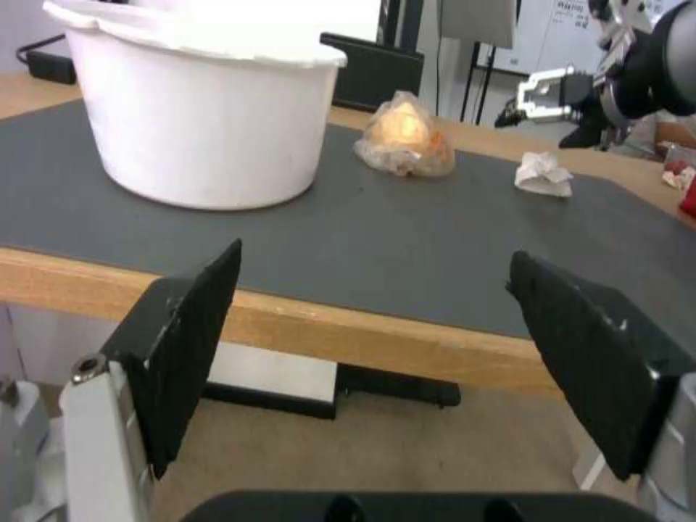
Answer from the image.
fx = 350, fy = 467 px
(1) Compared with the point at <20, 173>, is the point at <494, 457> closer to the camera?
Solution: No
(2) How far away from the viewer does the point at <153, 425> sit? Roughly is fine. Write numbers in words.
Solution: Eight centimetres
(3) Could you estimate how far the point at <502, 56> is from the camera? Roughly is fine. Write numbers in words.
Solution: Two hundred fifty-eight centimetres
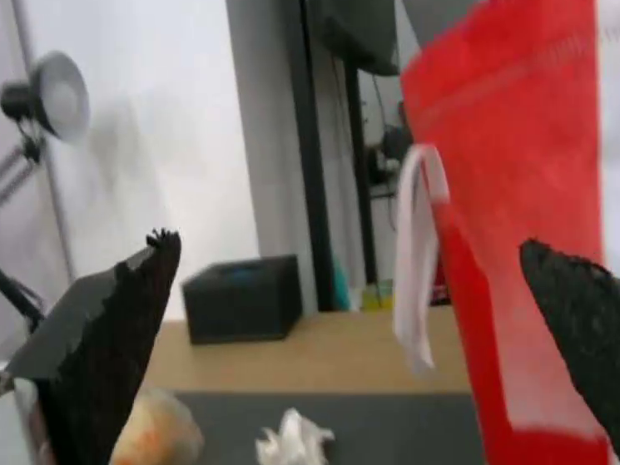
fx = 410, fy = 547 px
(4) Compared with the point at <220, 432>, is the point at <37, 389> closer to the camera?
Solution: Yes
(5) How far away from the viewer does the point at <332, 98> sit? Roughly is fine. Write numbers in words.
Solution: One hundred thirty-four centimetres
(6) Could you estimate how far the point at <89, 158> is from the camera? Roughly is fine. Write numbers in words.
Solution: Ninety-eight centimetres
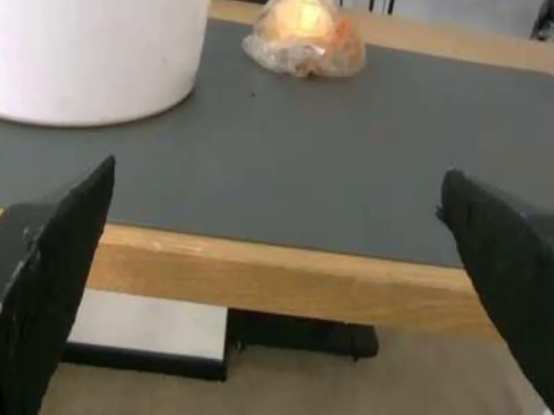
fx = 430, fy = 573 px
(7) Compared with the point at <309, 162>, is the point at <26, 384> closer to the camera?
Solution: Yes
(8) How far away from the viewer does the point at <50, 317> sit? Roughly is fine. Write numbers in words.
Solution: Nine centimetres
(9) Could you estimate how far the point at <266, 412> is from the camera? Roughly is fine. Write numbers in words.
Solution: One hundred ten centimetres
